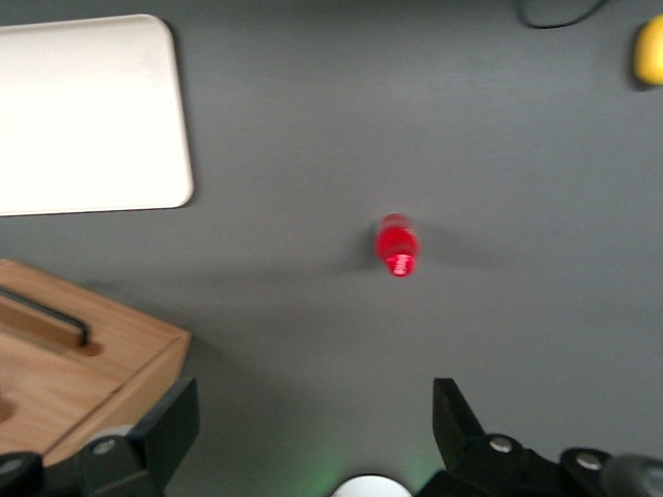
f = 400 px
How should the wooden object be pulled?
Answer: Grip the black handle on it and pull gently and steadily.
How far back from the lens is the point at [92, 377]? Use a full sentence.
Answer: The point at [92, 377] has a depth from the camera of 49.9 centimeters.
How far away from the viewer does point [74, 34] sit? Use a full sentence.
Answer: Relative to the camera, point [74, 34] sits at a depth of 56.6 centimeters.
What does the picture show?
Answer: A gray surface with a small red object, a pale tray, a wooden object with a black handle and part of something yellow, with black gripper parts at the bottom edge.
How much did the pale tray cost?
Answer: Can't tell from the photo.
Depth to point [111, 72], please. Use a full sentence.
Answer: The range from the camera to point [111, 72] is 57.6 centimeters.
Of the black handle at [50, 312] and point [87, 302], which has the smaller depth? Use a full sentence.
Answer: Looking at the black handle at [50, 312] and point [87, 302], what sits nearer the lens is the black handle at [50, 312].
